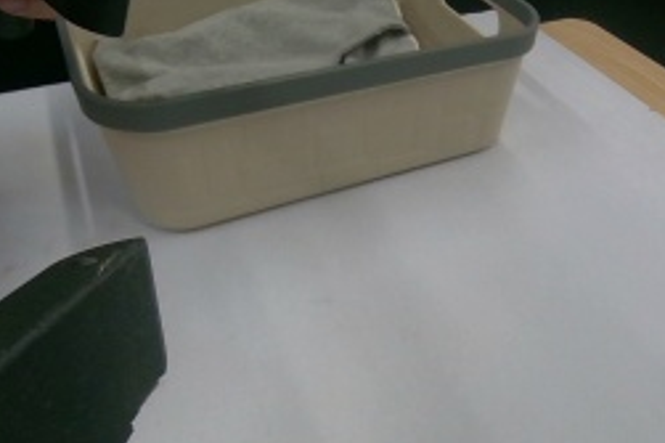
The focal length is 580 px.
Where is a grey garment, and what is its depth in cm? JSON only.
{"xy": [329, 25], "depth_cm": 43.0}
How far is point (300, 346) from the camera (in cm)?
28.6
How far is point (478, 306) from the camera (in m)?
0.311
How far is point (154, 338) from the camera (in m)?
0.086
